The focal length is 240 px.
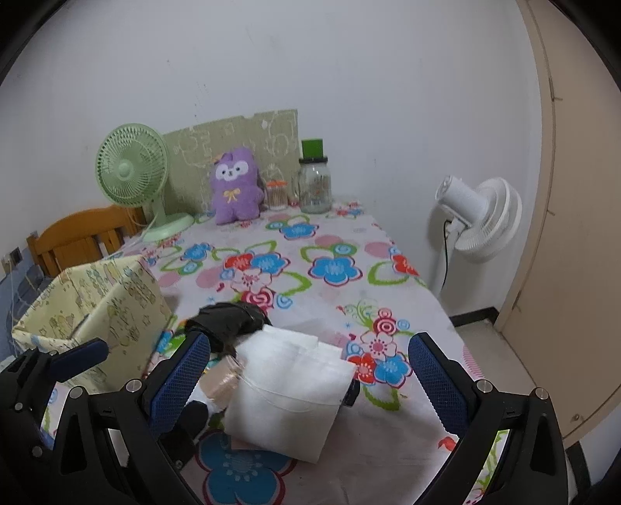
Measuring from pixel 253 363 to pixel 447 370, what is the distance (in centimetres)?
11.4

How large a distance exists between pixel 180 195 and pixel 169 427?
77.3cm

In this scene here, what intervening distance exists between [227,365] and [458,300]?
115.1 centimetres

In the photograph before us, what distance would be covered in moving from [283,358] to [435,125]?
0.81 metres

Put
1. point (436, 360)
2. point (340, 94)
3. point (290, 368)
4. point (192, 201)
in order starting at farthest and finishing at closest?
point (192, 201) → point (340, 94) → point (290, 368) → point (436, 360)

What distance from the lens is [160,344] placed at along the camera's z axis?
0.25 meters

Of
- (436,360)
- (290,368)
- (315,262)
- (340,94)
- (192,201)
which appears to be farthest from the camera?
(192,201)

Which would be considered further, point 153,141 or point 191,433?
point 153,141

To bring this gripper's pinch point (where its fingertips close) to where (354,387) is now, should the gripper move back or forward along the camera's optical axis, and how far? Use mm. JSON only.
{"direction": "forward", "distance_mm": 37}

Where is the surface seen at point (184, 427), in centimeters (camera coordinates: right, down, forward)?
(-5.9, 7.7, 8.4)

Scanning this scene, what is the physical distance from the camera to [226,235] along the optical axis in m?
0.52

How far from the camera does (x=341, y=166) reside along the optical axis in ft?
2.21

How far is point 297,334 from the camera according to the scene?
0.16 metres

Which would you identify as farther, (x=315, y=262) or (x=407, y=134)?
(x=407, y=134)

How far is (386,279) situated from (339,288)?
0.07m

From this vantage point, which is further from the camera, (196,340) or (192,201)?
(192,201)

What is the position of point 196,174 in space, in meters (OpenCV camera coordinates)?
(-0.350, -0.287, 0.651)

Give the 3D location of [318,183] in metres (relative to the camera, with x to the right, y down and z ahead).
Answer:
(0.024, -0.200, 0.558)

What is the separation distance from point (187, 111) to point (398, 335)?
2.545 ft

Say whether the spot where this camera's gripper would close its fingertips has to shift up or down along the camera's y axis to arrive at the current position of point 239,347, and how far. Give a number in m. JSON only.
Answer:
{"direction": "down", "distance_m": 0.020}

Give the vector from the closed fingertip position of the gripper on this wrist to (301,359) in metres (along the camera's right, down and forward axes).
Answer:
(-0.006, 0.024, 0.018)

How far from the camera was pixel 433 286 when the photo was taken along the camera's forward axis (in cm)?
92.9

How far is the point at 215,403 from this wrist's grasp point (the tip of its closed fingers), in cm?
10.6

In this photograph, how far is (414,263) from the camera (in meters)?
0.86

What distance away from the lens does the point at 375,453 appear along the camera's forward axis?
0.450 feet

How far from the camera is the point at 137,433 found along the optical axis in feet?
0.14

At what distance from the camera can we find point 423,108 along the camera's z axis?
574 millimetres
